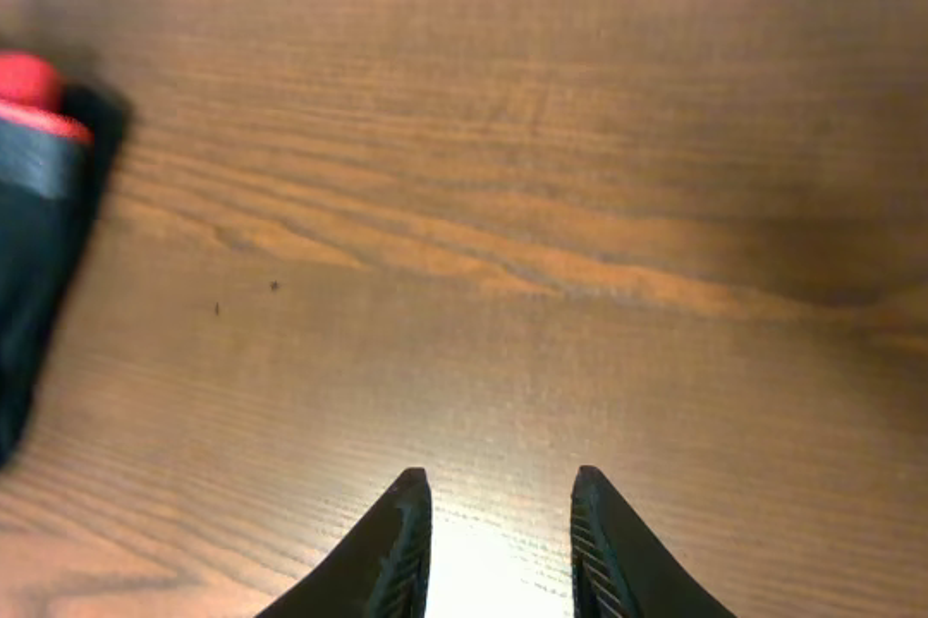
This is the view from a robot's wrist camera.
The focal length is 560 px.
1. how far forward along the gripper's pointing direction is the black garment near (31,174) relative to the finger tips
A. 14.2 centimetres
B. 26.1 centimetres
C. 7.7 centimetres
B. 26.1 centimetres
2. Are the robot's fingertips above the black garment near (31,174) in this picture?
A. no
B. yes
A. no
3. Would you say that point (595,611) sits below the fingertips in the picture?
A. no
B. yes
B. yes
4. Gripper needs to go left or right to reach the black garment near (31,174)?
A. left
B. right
A. left
